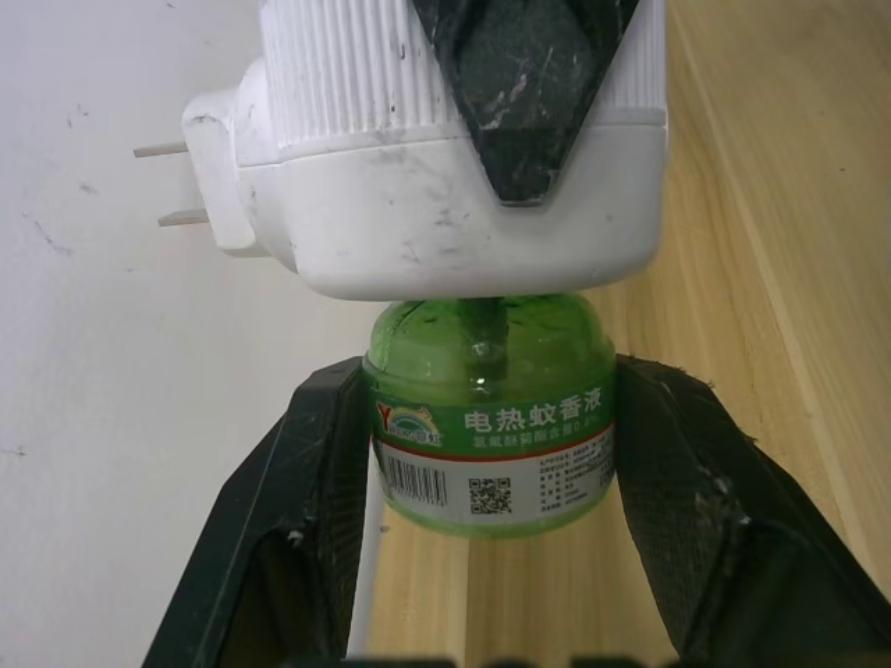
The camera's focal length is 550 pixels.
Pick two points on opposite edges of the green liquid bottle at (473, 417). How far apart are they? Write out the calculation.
True size ≈ 3.8 cm
Edge pixels: (370, 423), (614, 411)
Apparent size = sqrt((614 - 370)^2 + (423 - 411)^2) = 244 px
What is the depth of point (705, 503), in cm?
6.3
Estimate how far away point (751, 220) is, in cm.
24.4
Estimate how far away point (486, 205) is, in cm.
6.1
